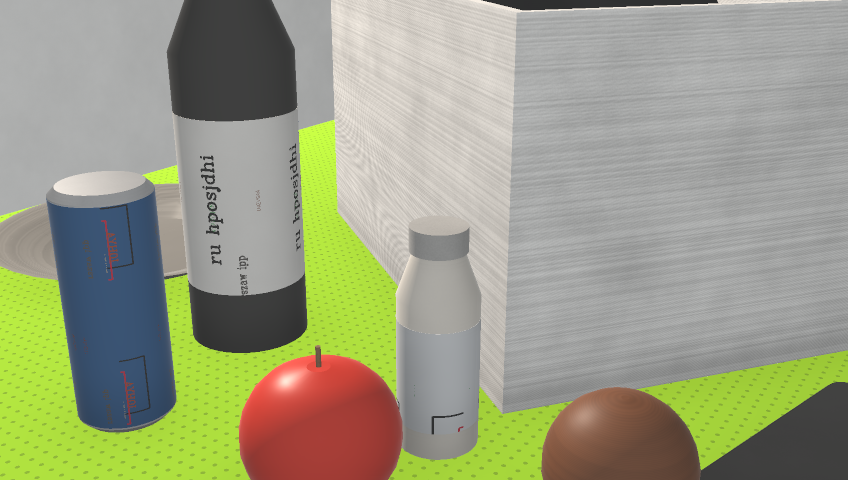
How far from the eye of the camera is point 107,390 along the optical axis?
0.481 metres

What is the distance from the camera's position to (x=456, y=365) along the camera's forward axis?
45.4 cm

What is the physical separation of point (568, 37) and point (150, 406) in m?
0.293

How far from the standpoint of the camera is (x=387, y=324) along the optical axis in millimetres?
622

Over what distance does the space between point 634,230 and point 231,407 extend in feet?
0.810

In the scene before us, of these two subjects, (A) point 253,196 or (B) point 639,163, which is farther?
(A) point 253,196

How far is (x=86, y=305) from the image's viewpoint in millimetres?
464

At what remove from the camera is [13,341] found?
0.597 m

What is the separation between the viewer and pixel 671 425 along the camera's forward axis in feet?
1.266

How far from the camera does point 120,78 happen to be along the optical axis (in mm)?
988

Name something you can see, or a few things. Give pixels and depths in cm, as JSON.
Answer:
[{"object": "can", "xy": [113, 298], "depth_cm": 46.4}]

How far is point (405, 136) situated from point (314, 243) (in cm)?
18.1

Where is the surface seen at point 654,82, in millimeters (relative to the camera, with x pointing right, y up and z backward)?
(120, 82, -475)

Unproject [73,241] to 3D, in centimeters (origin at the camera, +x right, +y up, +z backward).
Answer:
(-17.4, -0.1, -45.3)

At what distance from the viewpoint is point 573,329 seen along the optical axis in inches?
20.09

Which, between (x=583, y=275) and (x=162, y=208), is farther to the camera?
(x=162, y=208)

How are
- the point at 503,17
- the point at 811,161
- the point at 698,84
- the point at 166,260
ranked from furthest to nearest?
the point at 166,260 > the point at 811,161 > the point at 698,84 > the point at 503,17

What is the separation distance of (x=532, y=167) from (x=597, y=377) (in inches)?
5.43
